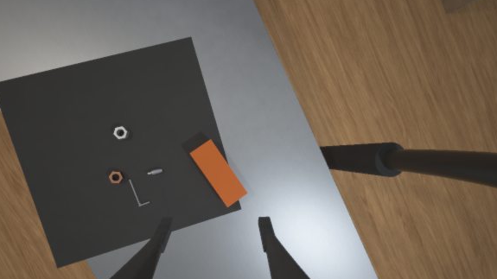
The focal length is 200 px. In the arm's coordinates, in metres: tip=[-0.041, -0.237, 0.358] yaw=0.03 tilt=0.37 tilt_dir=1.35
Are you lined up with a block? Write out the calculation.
Block: pixel (219, 173)
Spot straight below the gripper: (212, 175)
Gap right in the picture ≈ 0.016 m
Gap up in the picture ≈ 0.006 m
Picture right, in the arm's axes = (cos(yaw), sin(yaw)) = (cos(0.03), sin(0.03)) = (1.000, 0.030)
Picture up, in the arm's axes = (-sin(yaw), cos(yaw)) = (-0.030, 1.000)
Move = gap right · picture right + gap up · picture up = 0.016 · (1.000, 0.030) + 0.006 · (-0.030, 1.000) = (0.016, 0.006) m
Goal = tip + move = (-0.041, -0.237) + (0.016, 0.006) = (-0.025, -0.231) m
Length of the move = √(0.016² + 0.006²) = 0.017 m
Lined up (within 0.02 m)? 0.017 < 0.02, so yes
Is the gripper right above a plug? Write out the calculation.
Plug: pixel (156, 171)
Spot straight below the gripper: (212, 175)
Gap right in the picture ≈ -0.129 m
Gap up in the picture ≈ 0.010 m
Picture right, in the arm's axes = (cos(yaw), sin(yaw)) = (cos(0.03), sin(0.03)) = (1.000, 0.030)
Picture up, in the arm's axes = (-sin(yaw), cos(yaw)) = (-0.030, 1.000)
Move = gap right · picture right + gap up · picture up = -0.129 · (1.000, 0.030) + 0.010 · (-0.030, 1.000) = (-0.129, 0.006) m
Goal = tip + move = (-0.041, -0.237) + (-0.129, 0.006) = (-0.170, -0.231) m
Length of the move = √((-0.129)² + 0.006²) = 0.129 m
Lined up (within 0.02 m)? 0.129 ≥ 0.02, so no
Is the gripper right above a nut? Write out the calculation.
Nut: pixel (114, 180)
Spot straight below the gripper: (212, 175)
Gap right in the picture ≈ -0.221 m
Gap up in the picture ≈ -0.008 m
Picture right, in the arm's axes = (cos(yaw), sin(yaw)) = (cos(0.03), sin(0.03)) = (1.000, 0.030)
Picture up, in the arm's axes = (-sin(yaw), cos(yaw)) = (-0.030, 1.000)
Move = gap right · picture right + gap up · picture up = -0.221 · (1.000, 0.030) + (-0.008) · (-0.030, 1.000) = (-0.221, -0.015) m
Goal = tip + move = (-0.041, -0.237) + (-0.221, -0.015) = (-0.262, -0.252) m
Length of the move = √((-0.221)² + (-0.015)²) = 0.222 m
Lined up (within 0.02 m)? 0.222 ≥ 0.02, so no
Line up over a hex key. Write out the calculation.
Hex key: pixel (136, 196)
Spot straight below the gripper: (212, 175)
Gap right in the picture ≈ -0.174 m
Gap up in the picture ≈ -0.048 m
Picture right, in the arm's axes = (cos(yaw), sin(yaw)) = (cos(0.03), sin(0.03)) = (1.000, 0.030)
Picture up, in the arm's axes = (-sin(yaw), cos(yaw)) = (-0.030, 1.000)
Move = gap right · picture right + gap up · picture up = -0.174 · (1.000, 0.030) + (-0.048) · (-0.030, 1.000) = (-0.173, -0.053) m
Goal = tip + move = (-0.041, -0.237) + (-0.173, -0.053) = (-0.214, -0.290) m
Length of the move = √((-0.173)² + (-0.053)²) = 0.181 m
Lined up already (within 0.02 m)? 0.181 ≥ 0.02, so no
